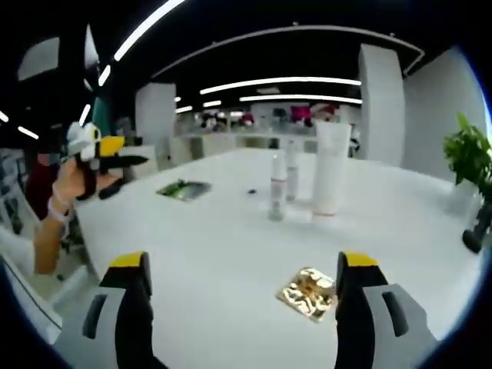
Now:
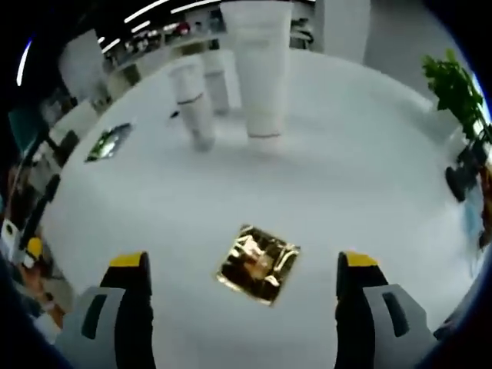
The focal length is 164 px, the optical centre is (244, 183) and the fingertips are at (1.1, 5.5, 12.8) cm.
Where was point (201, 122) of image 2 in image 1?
[282, 198]
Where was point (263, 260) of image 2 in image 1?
[315, 290]
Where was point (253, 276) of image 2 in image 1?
[307, 300]
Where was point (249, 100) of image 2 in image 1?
[322, 187]
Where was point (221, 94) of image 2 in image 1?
[292, 184]
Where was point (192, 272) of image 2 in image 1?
[256, 292]
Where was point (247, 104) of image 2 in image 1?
[318, 192]
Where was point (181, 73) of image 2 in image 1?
[281, 160]
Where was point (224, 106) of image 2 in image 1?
[294, 194]
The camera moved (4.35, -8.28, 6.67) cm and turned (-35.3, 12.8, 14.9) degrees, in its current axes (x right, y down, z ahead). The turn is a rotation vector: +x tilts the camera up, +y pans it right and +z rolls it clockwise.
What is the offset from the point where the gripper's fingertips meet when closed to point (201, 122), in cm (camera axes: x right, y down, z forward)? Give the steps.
Same point in image 1: (282, 198)
Lens distortion: too large to triangulate
Estimated depth ≈ 19.8 cm
Right of the camera ≈ -5.7 cm
Down from the camera ≈ -7.9 cm
From the fingertips = (right, down, depth) - fingertips = (-5.7, -7.9, 19.8) - (1.1, 5.5, 12.8) = (-6.8, -13.4, 7.0) cm
Between the fingers? no
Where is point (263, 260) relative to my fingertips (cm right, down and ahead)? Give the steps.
Same point in image 1: (315, 290)
Lens distortion: too large to triangulate
Estimated depth ≈ 14.6 cm
Right of the camera ≈ 1.8 cm
Down from the camera ≈ 7.5 cm
From the fingertips = (right, down, depth) - fingertips = (1.8, 7.5, 14.6) - (1.1, 5.5, 12.8) = (0.7, 2.0, 1.8) cm
Between the fingers? no
